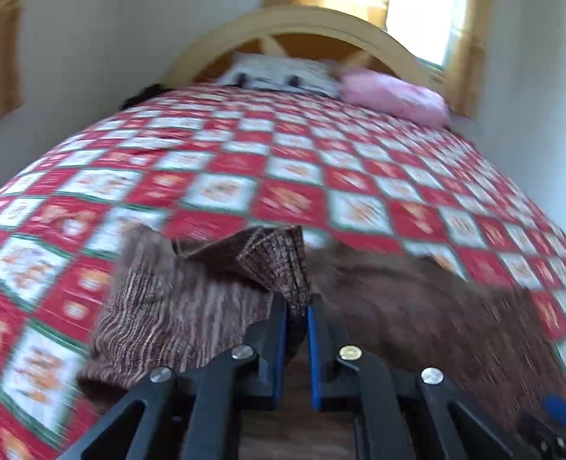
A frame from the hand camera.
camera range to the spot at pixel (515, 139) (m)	1.356
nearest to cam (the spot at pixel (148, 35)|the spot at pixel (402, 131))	spot at pixel (402, 131)
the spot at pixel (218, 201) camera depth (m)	0.324
